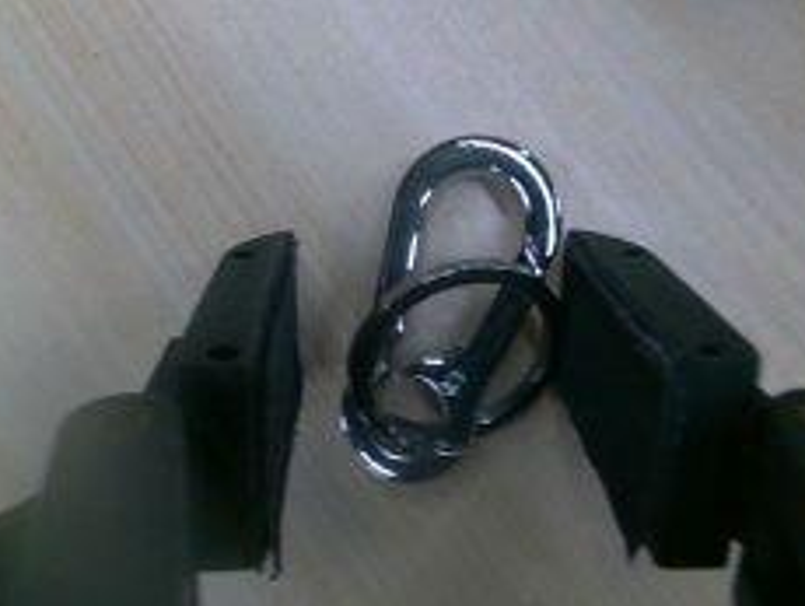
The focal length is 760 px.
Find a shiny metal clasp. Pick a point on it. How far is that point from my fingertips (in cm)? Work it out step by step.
Where the fingertips would meet: pixel (422, 306), depth ≈ 11.2 cm
Shiny metal clasp: pixel (407, 450), depth ≈ 10.9 cm
Ahead = object depth - fingertip depth = 10.9 - 11.2 = -0.3 cm
Right of the fingertips ≈ -0.2 cm
Down from the fingertips ≈ 2.0 cm
Total distance = √(ahead² + right² + down²) = √((-0.3)² + (-0.2)² + 2.0²) = 2.0 cm
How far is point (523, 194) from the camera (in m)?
0.108
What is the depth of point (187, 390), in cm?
7.0
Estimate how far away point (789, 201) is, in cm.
11.0
